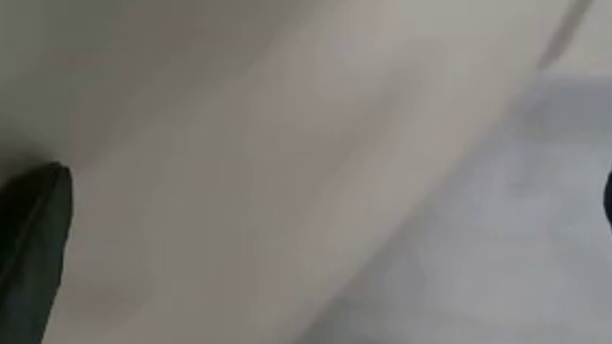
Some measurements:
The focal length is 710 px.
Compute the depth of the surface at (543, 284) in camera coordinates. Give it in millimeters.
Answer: Roughly 714 mm
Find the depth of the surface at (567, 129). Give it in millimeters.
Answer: Roughly 742 mm
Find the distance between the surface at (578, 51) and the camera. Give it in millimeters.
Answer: Roughly 573 mm
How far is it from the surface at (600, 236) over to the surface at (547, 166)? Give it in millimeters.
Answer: Roughly 87 mm
